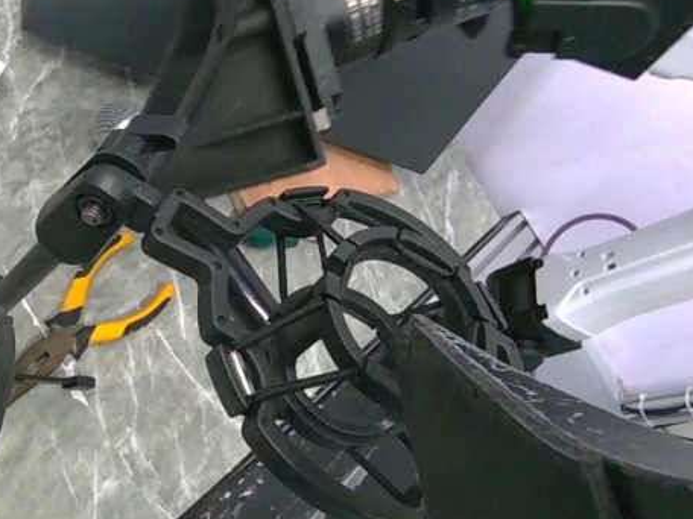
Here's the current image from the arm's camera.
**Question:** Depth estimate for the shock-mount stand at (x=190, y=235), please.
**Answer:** 174mm

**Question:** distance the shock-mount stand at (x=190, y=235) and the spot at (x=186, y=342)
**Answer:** 350mm

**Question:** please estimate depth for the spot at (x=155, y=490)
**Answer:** 450mm

